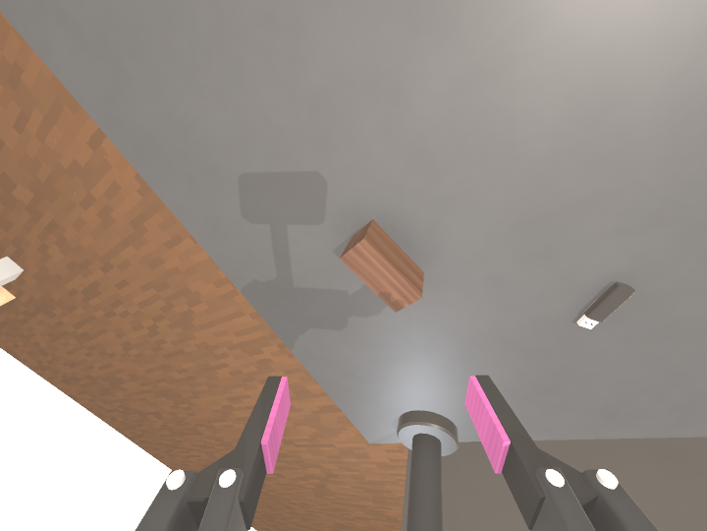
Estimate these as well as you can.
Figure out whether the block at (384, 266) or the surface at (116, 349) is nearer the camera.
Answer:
the block at (384, 266)
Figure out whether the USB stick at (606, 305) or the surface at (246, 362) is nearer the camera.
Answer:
the USB stick at (606, 305)
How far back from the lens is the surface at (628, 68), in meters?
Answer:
roughly 0.171 meters
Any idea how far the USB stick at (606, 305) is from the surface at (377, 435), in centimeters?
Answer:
roughly 39.3 centimeters
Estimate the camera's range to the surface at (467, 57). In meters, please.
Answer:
roughly 0.187 meters
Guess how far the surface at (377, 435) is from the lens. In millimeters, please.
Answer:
roughly 481 millimeters
